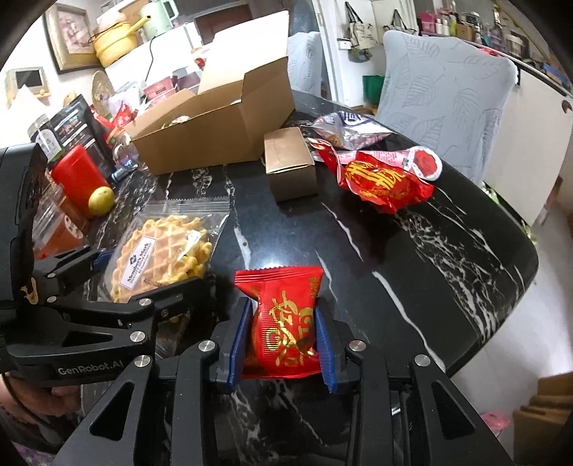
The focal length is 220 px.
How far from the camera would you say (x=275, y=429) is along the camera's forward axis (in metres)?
0.097

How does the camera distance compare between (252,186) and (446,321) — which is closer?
(446,321)

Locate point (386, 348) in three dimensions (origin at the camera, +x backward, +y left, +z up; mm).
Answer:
(-113, -64, -63)

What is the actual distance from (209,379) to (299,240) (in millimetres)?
134

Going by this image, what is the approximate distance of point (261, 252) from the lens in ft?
0.598

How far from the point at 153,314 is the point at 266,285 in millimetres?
62

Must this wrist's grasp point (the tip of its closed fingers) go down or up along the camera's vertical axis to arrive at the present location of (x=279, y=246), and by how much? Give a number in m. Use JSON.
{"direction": "up", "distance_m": 0.035}

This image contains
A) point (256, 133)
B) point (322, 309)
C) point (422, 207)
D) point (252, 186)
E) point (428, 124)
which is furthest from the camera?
point (428, 124)

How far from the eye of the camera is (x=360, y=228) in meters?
0.175

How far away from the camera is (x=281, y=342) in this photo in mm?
93

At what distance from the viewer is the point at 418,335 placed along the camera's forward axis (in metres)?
0.112

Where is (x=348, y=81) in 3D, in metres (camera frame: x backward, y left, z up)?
(-1.619, -0.640, 1.564)

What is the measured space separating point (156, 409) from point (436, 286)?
174mm

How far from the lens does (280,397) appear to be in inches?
4.32

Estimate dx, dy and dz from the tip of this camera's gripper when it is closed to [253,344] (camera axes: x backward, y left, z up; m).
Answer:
(0.035, 0.014, -0.009)

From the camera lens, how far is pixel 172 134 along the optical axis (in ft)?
0.861

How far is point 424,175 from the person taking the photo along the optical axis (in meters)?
0.188

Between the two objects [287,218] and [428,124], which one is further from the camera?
[428,124]

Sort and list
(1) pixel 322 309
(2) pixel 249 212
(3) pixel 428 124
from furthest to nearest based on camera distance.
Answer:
(3) pixel 428 124 > (2) pixel 249 212 > (1) pixel 322 309

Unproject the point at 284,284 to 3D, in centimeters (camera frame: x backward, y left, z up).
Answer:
(-11.4, -0.1, -2.1)

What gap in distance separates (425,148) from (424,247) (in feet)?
0.482

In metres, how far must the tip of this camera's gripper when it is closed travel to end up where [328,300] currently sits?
0.034

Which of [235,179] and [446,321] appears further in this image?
[235,179]

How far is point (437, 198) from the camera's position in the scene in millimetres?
175

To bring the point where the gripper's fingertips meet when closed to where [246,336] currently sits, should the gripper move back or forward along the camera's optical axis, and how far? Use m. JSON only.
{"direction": "back", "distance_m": 0.034}

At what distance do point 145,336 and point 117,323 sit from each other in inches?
0.90

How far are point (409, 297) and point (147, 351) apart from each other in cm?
15.4
